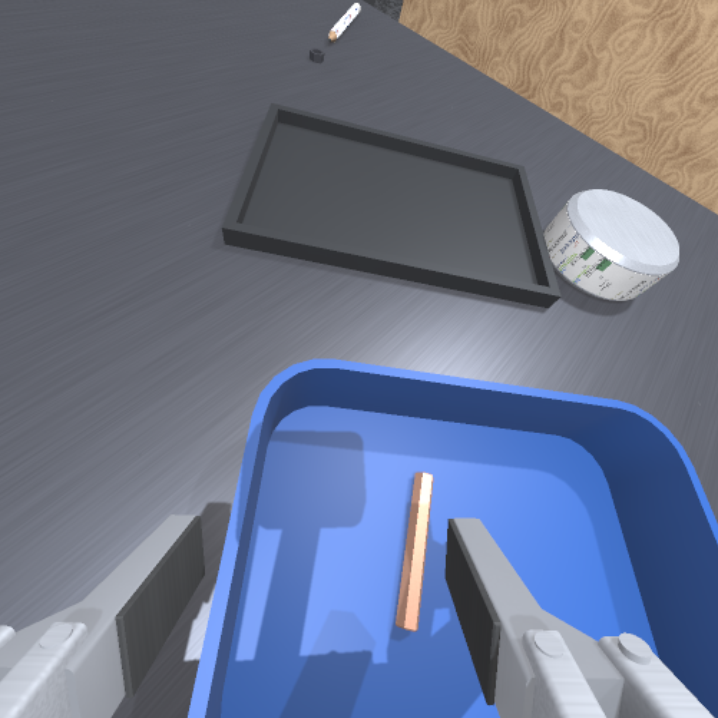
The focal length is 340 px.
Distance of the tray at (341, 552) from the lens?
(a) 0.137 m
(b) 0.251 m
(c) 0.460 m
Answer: (a)
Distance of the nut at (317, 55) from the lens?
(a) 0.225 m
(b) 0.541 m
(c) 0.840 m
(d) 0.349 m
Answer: (d)
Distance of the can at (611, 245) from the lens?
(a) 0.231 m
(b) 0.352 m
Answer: (a)
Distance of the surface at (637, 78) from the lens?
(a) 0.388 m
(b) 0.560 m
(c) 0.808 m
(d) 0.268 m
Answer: (b)
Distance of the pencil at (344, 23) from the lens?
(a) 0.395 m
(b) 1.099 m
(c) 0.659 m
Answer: (a)
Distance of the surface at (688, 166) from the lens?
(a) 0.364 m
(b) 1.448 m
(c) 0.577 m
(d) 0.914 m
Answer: (c)
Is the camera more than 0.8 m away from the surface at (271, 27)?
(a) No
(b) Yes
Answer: (a)
